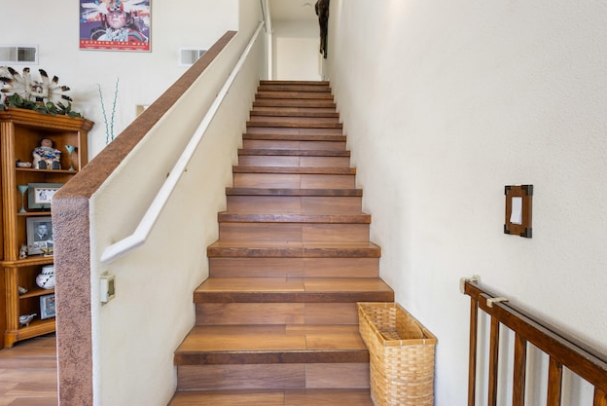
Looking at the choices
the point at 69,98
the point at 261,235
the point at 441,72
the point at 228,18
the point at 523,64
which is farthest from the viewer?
the point at 228,18

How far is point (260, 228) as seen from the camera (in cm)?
186

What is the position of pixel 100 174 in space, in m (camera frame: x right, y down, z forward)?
(-0.56, -0.08, 0.75)

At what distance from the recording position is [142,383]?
3.07 ft

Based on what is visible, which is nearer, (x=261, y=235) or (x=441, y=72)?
(x=441, y=72)

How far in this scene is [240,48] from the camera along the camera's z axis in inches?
104

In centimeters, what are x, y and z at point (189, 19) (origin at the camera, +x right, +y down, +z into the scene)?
(-109, -174, 262)

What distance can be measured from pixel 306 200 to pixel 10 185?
209 cm

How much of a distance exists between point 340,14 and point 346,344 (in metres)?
3.49

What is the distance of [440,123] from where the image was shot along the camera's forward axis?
1026 millimetres

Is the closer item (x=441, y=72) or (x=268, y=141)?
(x=441, y=72)

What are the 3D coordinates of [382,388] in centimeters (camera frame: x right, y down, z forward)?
(31, 72, 107)

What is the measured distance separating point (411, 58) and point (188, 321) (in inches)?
63.7

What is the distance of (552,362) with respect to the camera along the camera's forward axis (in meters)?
0.54

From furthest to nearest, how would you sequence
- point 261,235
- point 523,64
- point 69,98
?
point 69,98
point 261,235
point 523,64

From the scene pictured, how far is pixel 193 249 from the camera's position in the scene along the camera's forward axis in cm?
139

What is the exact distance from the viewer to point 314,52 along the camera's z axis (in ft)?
22.2

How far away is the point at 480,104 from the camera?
812 millimetres

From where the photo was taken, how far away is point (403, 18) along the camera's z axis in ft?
4.51

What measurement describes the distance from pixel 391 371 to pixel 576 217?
0.80 metres

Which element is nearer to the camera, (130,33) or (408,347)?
(408,347)

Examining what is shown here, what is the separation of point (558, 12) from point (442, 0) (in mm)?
553

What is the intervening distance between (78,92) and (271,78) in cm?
445
